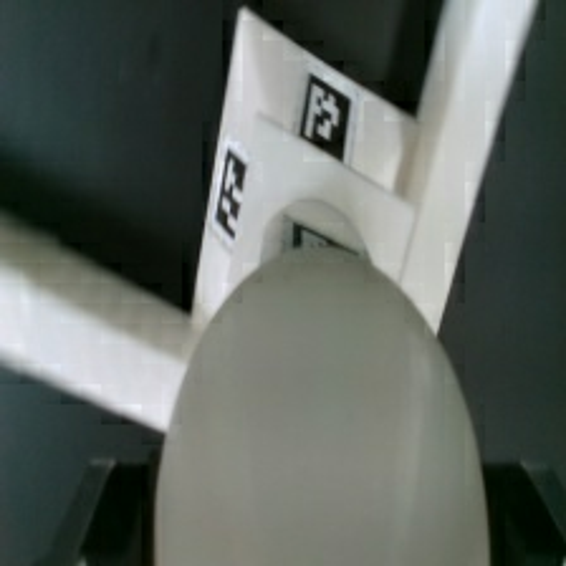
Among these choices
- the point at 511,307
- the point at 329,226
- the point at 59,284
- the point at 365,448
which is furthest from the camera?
the point at 511,307

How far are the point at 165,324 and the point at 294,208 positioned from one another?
8.4 centimetres

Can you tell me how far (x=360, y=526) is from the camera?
0.065 meters

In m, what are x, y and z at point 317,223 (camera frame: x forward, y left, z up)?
(0.124, -0.009, 0.010)

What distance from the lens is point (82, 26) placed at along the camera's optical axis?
17.4 cm

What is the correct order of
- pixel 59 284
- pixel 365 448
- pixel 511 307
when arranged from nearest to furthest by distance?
pixel 365 448, pixel 59 284, pixel 511 307

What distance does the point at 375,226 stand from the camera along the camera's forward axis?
131mm

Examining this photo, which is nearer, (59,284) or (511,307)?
(59,284)

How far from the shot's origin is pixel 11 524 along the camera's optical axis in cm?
21.8

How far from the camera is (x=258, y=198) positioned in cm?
12.9

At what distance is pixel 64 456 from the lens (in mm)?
211

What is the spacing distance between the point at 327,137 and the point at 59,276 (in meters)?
0.121

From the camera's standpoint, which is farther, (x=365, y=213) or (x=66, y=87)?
(x=66, y=87)

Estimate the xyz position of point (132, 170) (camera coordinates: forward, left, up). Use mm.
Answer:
(186, 72, 28)

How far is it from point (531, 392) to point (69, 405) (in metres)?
0.244

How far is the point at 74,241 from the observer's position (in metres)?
0.191

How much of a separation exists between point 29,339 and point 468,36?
189mm

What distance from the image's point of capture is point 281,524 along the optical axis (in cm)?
6.5

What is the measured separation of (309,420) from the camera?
68 millimetres

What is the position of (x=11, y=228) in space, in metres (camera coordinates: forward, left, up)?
(0.183, 0.126, 0.013)

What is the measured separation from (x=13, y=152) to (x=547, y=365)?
27.2cm

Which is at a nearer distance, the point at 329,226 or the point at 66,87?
the point at 329,226

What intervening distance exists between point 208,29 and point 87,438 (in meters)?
0.134
